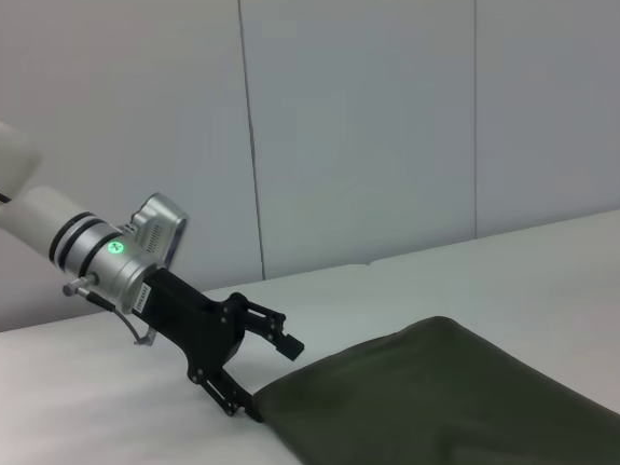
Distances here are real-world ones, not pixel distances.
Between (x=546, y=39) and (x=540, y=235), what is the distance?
320 millimetres

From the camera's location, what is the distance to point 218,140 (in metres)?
0.903

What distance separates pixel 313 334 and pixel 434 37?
51.5cm

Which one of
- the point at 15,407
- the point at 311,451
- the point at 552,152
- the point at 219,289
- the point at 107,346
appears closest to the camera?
the point at 311,451

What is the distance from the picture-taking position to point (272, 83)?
2.992ft

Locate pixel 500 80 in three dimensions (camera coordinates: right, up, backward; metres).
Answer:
(0.308, 0.246, -1.063)

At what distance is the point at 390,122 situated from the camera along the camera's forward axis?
1005mm

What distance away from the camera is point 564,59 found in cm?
110.0

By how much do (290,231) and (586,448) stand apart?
577 mm

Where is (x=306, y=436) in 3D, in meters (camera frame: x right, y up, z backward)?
(-0.003, -0.163, -0.525)

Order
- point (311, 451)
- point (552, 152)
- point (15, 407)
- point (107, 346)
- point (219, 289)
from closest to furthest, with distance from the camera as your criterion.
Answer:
point (311, 451) → point (15, 407) → point (107, 346) → point (219, 289) → point (552, 152)

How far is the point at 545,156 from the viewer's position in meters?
1.141

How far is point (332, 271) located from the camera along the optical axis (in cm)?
99.3

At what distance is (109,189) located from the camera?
865 millimetres

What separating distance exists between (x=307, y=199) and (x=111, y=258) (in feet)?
1.498

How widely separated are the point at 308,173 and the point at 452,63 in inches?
11.29

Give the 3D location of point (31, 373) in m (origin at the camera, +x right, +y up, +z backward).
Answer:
(-0.295, -0.150, -0.696)

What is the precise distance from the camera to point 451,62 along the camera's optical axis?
1019 millimetres

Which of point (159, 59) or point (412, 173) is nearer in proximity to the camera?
point (159, 59)

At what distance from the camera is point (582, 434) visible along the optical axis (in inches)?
19.48

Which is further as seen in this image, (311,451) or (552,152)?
(552,152)

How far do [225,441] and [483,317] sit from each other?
0.358m

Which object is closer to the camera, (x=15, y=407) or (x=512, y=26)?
(x=15, y=407)
